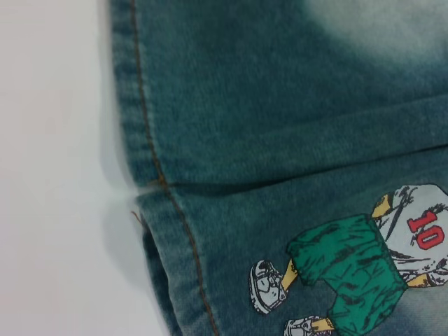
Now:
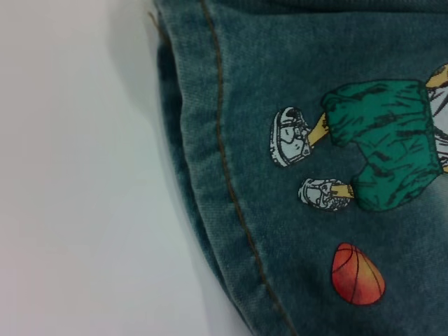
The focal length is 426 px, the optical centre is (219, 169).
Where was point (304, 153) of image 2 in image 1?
[281, 298]
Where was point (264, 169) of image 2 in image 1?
[249, 319]
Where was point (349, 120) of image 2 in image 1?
[313, 261]
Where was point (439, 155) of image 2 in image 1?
[401, 273]
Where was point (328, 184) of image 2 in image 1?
[308, 321]
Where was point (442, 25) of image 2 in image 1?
[368, 171]
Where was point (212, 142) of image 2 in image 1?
[199, 305]
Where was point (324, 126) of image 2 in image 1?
[293, 270]
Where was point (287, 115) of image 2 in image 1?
[260, 267]
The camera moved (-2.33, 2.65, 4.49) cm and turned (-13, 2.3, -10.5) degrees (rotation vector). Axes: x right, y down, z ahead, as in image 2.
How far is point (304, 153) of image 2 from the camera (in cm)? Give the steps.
Same point in image 1: (281, 298)
Lens distortion: small
Without the rotation = (281, 298) rotated by (13, -2.3, 10.5) degrees = (247, 205)
Disparity in x = 247 - 304 = -57 px
Pixels from centre = 247 - 219 = 28 px
Depth = (focal length * move right - pixels from centre * move ahead) / disparity = (426 * (-2.33) - 28 * 4.49) / (-57) = (-992.58 - 125.72) / (-57) = -1118.3 / (-57) = 19.6 cm
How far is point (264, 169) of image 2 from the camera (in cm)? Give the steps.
Same point in image 1: (249, 319)
Lens distortion: small
Without the rotation = (249, 319) rotated by (13, -2.3, 10.5) degrees = (213, 218)
Disparity in x = 213 - 264 = -51 px
Pixels from centre = 213 - 219 = -6 px
Depth = (focal length * move right - pixels from centre * move ahead) / disparity = (426 * (-2.33) - (-6) * 4.49) / (-51) = (-992.58 - (-26.94)) / (-51) = -965.64 / (-51) = 18.9 cm
